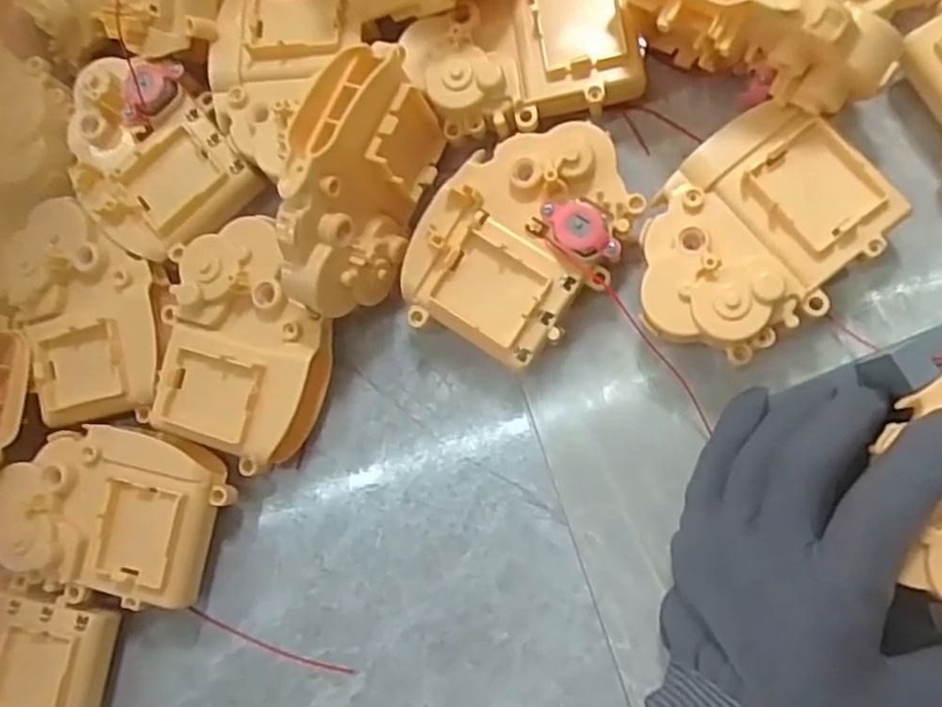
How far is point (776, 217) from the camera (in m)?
0.262
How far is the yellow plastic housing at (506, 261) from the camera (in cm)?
29.5
